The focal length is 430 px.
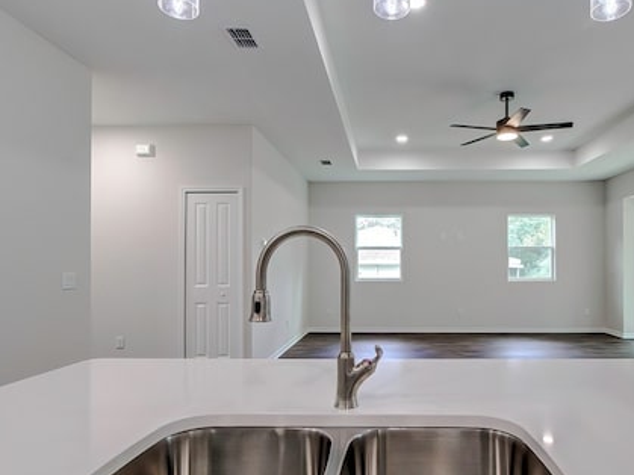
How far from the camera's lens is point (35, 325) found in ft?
10.0

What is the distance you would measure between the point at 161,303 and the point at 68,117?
2.09 metres

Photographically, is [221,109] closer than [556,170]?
Yes

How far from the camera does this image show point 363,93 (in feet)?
14.8

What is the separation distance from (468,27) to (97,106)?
3.40 meters

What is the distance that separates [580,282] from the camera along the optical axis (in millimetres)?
6932

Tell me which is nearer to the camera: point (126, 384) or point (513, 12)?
point (126, 384)

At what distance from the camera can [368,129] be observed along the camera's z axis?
18.8 feet

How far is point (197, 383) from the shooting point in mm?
1237

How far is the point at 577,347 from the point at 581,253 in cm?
200

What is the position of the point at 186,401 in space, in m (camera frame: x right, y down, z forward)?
(-0.30, 0.39, 1.07)

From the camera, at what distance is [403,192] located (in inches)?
297

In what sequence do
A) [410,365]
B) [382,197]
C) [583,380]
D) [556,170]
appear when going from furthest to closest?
[382,197] > [556,170] > [410,365] > [583,380]

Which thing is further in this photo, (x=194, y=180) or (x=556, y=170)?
(x=556, y=170)

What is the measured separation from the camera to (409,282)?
24.3ft

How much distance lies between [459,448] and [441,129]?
17.1 ft

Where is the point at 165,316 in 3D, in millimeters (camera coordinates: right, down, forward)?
(-1550, 844, 4788)

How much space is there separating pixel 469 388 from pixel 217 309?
3.97 m

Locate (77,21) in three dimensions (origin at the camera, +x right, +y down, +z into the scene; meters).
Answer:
(-1.43, -1.32, 2.95)

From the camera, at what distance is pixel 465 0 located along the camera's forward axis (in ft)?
9.26

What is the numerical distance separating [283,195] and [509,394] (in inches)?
207

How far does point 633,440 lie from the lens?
27.6 inches

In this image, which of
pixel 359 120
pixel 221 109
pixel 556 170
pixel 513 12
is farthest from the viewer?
pixel 556 170
